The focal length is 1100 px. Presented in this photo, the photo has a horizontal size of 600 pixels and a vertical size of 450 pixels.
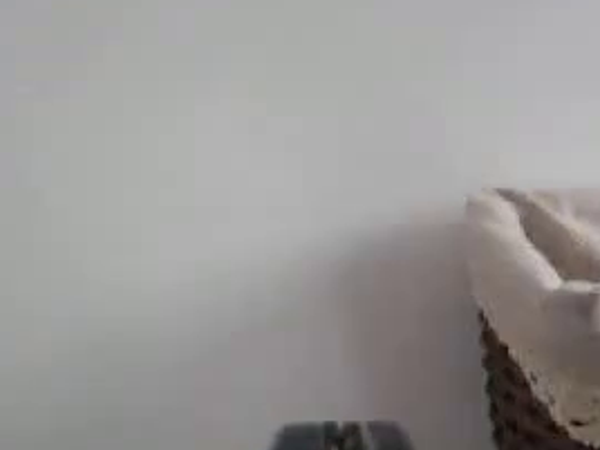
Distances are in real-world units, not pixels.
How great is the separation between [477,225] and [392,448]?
0.436m

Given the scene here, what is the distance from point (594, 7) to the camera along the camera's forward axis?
0.588 m

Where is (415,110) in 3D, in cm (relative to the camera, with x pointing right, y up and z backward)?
(6.3, 6.3, -60.0)

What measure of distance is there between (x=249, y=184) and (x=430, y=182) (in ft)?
0.331

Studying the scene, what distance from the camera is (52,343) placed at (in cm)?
64.2

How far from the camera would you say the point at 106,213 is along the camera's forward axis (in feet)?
2.045

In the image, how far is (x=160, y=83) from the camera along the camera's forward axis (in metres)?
0.607

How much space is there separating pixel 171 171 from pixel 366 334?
144 mm

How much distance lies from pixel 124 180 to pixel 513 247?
239mm

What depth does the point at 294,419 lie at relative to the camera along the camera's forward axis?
25.41 inches

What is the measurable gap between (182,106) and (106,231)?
0.276 feet

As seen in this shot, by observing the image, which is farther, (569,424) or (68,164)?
(68,164)

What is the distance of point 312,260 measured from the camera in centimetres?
62.2

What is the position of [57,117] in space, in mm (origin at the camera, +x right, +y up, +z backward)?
(-134, 60, -613)

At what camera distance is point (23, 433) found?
2.153 feet

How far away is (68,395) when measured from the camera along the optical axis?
649 millimetres

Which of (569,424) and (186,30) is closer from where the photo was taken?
(569,424)

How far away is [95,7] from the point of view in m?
0.600

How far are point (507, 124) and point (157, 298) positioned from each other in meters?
0.220

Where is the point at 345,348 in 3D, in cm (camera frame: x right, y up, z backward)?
(2.6, -7.1, -63.3)

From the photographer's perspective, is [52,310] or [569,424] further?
[52,310]
